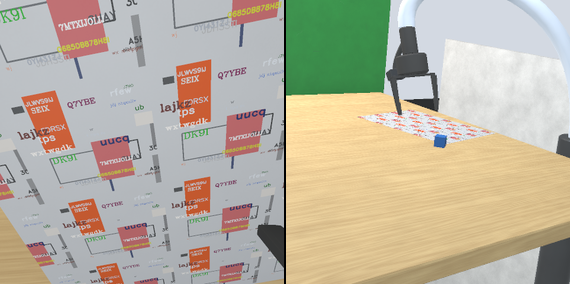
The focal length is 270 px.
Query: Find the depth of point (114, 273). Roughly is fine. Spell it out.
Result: Eight inches
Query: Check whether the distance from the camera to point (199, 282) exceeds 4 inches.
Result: Yes
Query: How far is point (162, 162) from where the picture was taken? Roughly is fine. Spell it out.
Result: Five inches
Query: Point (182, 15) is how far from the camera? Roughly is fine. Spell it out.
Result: Four inches
